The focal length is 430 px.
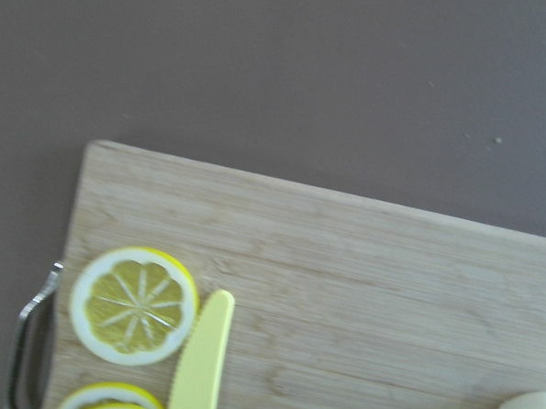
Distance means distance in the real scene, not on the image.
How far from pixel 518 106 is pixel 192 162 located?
6.39 inches

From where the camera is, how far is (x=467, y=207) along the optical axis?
0.703ft

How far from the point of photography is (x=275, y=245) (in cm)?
20.0

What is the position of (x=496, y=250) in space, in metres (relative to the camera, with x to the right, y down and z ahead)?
(0.105, 0.022, 0.199)

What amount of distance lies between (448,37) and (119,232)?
18.3cm

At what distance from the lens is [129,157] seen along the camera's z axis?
0.196 m

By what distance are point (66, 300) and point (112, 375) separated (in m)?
0.043

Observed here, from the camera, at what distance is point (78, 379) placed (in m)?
0.209

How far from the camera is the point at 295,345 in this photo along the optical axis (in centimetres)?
20.6

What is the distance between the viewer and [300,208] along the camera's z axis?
19.8 cm

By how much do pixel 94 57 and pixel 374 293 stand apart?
0.583 ft

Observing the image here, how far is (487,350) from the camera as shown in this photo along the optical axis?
205mm

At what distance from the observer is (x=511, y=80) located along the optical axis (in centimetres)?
20.7

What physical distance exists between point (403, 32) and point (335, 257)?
0.373 feet

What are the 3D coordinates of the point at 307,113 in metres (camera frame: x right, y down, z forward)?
(0.017, -0.045, 0.210)

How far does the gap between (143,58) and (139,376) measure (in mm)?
155

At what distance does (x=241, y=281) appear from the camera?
0.663ft

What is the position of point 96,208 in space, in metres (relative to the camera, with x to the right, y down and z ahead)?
(-0.082, 0.002, 0.199)
